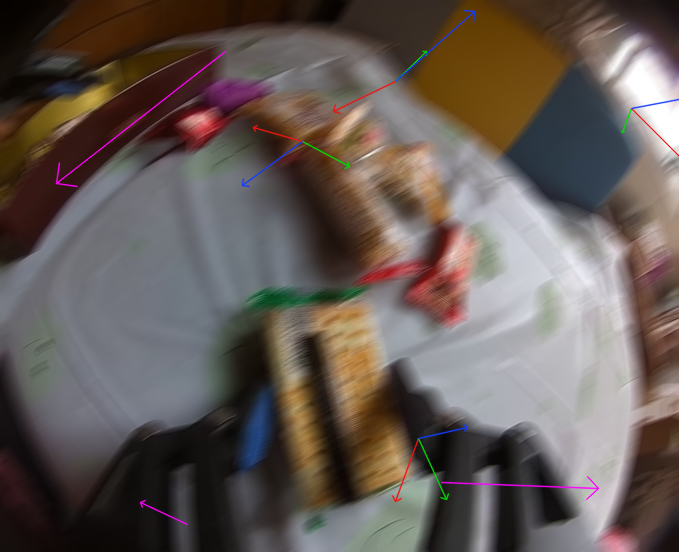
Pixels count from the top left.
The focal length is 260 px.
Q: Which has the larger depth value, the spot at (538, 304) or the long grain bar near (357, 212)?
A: The spot at (538, 304), by depth.
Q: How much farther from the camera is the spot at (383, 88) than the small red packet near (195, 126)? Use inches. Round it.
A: Something like 5 inches.
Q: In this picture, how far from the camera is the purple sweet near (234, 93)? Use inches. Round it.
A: The purple sweet near (234, 93) sits about 6 inches away.
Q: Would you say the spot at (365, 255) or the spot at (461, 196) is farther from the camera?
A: The spot at (461, 196).
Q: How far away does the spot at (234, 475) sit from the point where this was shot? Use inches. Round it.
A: Roughly 4 inches from the viewpoint.
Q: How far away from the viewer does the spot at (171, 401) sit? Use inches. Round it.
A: The camera is 4 inches from the spot at (171, 401).
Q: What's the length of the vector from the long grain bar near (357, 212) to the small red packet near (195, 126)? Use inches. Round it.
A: 6 inches or so.
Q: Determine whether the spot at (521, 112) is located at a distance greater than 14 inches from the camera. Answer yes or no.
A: Yes.
